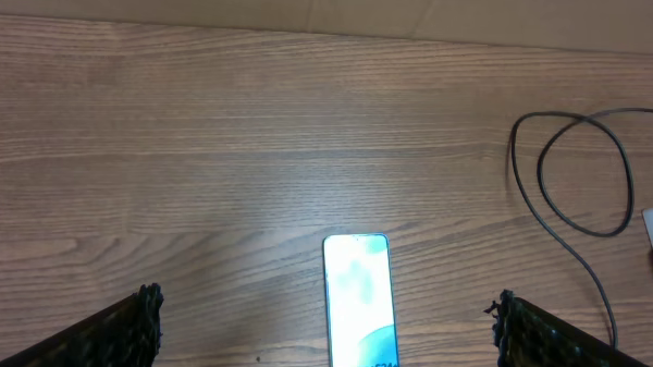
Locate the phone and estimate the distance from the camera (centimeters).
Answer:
[330,309], 37.9 centimeters

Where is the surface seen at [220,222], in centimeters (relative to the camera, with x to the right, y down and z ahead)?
(-11.5, 4.3, 38.7)

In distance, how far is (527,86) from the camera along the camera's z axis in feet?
1.665

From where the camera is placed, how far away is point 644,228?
0.488 m

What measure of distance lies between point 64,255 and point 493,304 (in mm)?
475

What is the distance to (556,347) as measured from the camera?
72 millimetres

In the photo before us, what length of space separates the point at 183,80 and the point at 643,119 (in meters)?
0.670

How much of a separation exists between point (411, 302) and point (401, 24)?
0.349 meters

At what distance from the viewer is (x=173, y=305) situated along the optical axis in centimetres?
36.0

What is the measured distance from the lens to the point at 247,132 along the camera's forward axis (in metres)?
0.416

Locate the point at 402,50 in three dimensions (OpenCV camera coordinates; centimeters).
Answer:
(10.3, -18.1, 48.3)

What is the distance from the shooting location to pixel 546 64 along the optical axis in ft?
1.718

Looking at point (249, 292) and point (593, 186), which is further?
point (593, 186)

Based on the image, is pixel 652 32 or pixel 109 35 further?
pixel 652 32

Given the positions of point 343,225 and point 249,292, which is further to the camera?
point 343,225

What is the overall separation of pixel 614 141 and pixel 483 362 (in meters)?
0.381

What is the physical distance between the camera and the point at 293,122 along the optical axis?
42.9cm

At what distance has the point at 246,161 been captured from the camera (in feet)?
1.337
